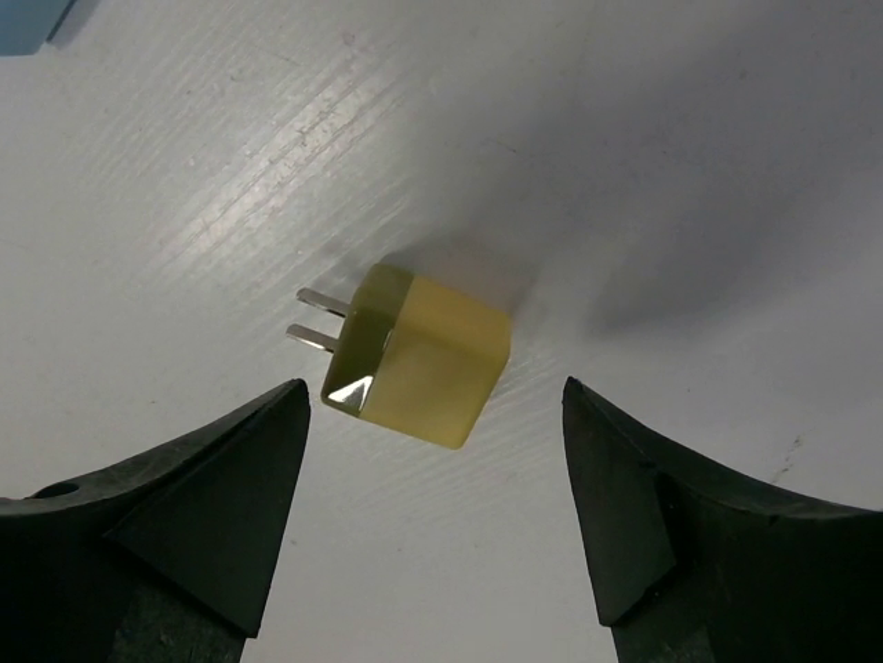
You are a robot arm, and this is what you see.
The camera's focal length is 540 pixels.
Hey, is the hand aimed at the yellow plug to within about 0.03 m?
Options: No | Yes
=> Yes
